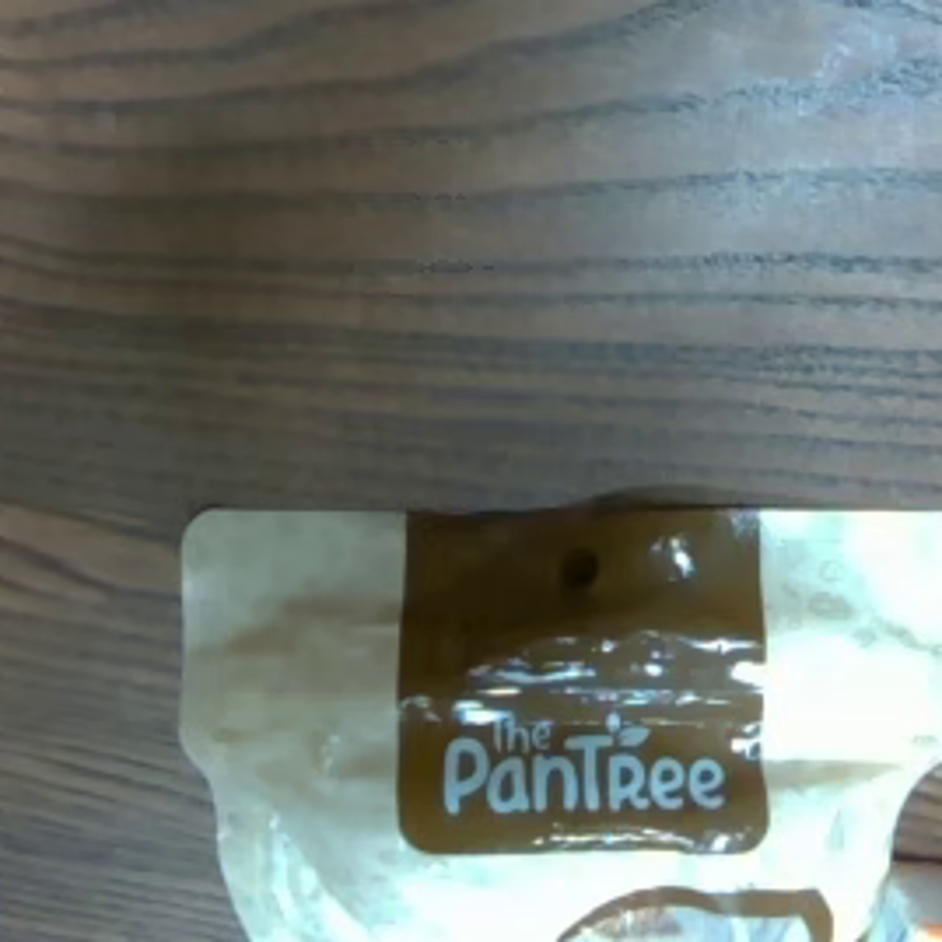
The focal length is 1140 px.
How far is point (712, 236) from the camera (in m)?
0.207
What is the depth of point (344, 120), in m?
0.201
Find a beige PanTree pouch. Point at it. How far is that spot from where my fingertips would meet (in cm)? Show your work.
Where the fingertips would meet: pixel (557, 916), depth ~ 9.5 cm
Beige PanTree pouch: pixel (569, 726), depth ~ 21.2 cm
Ahead = object depth - fingertip depth = 21.2 - 9.5 = 11.7 cm
Right of the fingertips ~ 0.1 cm
Down from the fingertips ~ 0.6 cm
Straight-line distance = sqrt(ahead**2 + right**2 + down**2) = sqrt(11.7**2 + 0.1**2 + 0.6**2) = 11.7 cm
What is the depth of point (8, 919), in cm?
25.1
